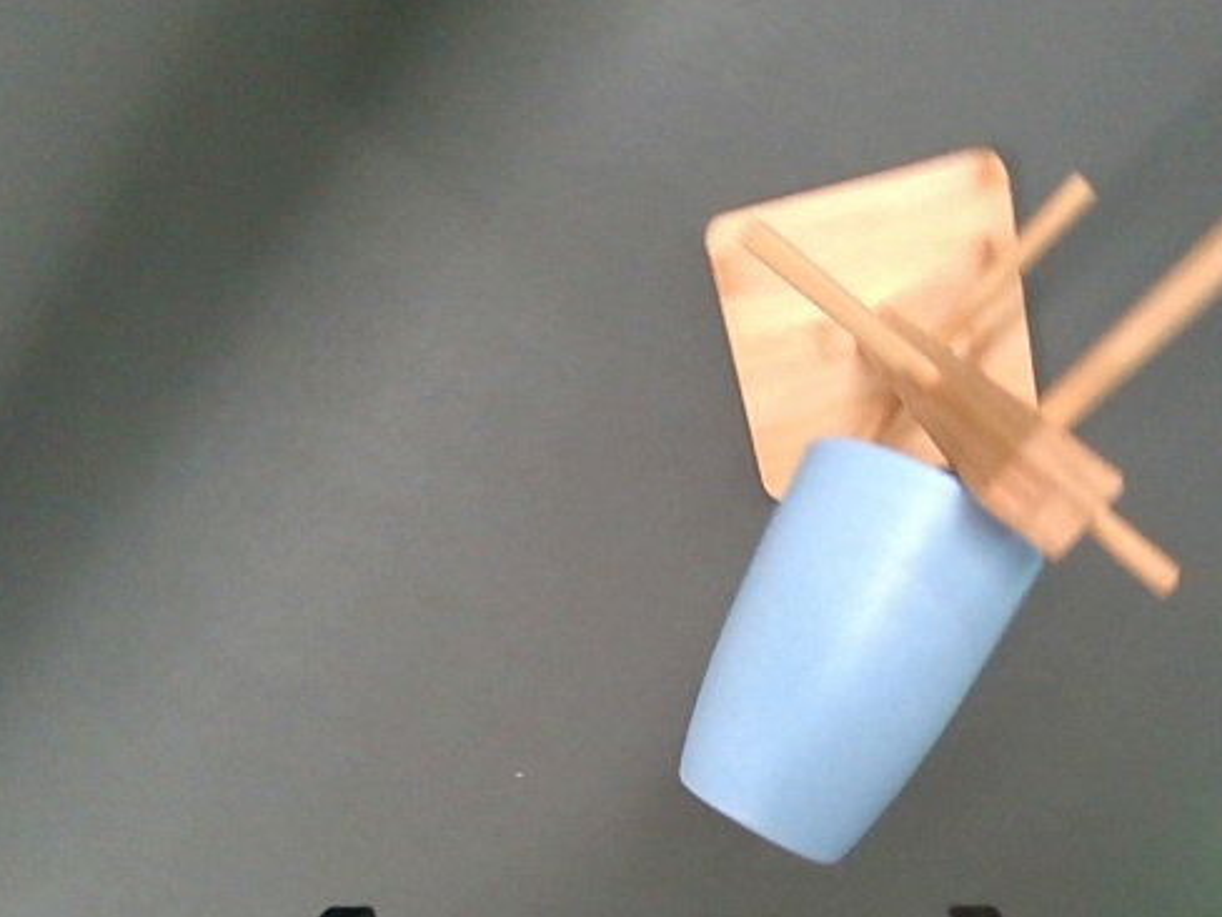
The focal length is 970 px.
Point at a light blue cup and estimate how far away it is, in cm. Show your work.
Position in the image: (882, 590)
Opposite edges: (747, 825), (946, 471)
Span in pixels = √((946 - 747)² + (825 - 471)²) = 406 px
True span ≈ 10.8 cm
Depth = focal length · true span / span in pixels = 970 · 10.8 / 406 = 25.8 cm
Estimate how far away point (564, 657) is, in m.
0.626
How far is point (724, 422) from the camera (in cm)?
56.6
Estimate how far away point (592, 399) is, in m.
0.566
